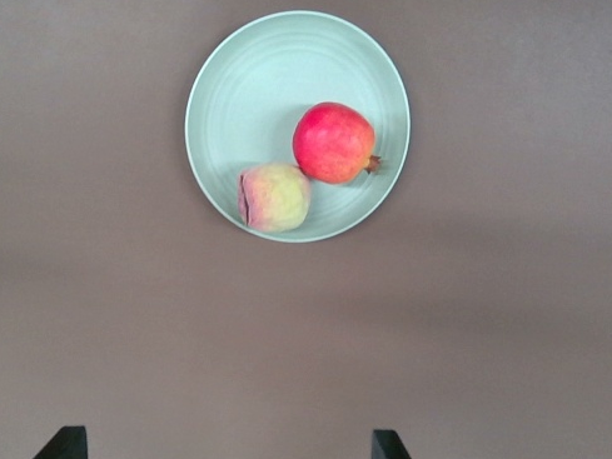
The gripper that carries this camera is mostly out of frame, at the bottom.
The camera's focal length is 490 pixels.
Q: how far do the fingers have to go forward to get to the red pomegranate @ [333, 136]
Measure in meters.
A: 0.289 meters.
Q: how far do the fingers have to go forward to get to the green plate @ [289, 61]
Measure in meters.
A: 0.351 meters.
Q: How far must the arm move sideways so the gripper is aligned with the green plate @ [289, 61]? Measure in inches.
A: 1.5 inches to the right, roughly.
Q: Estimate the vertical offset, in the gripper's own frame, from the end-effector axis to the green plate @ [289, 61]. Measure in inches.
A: The up/down move of the end effector in its own frame that lines it up with the green plate @ [289, 61] is 8.9 inches up.
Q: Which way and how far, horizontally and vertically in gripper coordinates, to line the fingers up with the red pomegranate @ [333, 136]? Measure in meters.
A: To center the red pomegranate @ [333, 136] on the tool axis, the gripper moves 0.074 meters to the right and 0.142 meters up.
